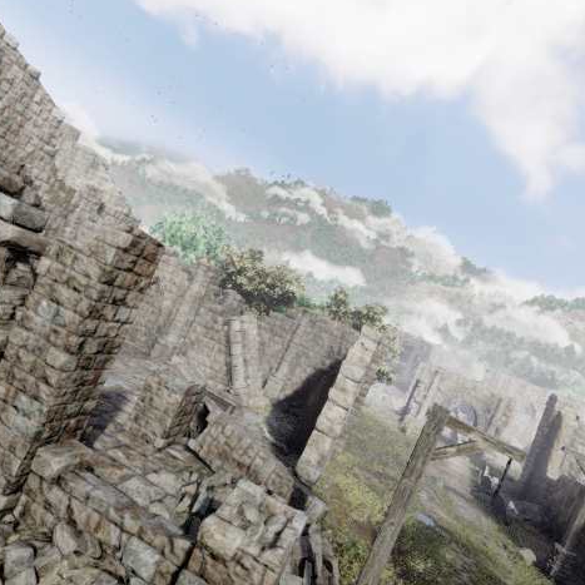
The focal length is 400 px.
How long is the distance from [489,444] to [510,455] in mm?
331

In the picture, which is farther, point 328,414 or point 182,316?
point 182,316

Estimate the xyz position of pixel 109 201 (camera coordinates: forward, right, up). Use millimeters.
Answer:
(30557, -13973, 6897)

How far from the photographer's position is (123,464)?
32.7 feet

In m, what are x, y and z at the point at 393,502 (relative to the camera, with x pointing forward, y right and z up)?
(6.64, 1.70, -3.55)

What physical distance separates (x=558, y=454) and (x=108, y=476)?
2623 cm

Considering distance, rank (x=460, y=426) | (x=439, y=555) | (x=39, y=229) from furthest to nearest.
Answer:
(x=439, y=555) → (x=39, y=229) → (x=460, y=426)

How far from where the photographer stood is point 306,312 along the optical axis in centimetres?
2552

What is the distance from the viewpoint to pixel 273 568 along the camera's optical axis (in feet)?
18.3

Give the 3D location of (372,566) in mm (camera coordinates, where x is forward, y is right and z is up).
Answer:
(6544, 1329, -4582)

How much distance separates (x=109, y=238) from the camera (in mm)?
7018

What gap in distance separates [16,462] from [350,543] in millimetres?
8314

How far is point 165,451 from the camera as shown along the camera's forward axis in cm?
1166

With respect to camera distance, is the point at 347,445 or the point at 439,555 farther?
the point at 347,445

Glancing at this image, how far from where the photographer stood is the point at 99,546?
252 inches

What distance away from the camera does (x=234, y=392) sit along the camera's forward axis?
20326 mm

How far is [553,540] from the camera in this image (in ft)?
65.1

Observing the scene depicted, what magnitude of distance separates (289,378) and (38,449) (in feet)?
62.8

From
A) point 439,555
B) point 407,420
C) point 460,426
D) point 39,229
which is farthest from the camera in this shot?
point 407,420

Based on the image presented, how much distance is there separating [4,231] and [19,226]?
434 mm

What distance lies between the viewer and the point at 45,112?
825 inches

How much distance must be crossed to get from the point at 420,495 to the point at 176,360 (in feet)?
44.8

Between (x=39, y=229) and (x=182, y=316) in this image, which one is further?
(x=182, y=316)
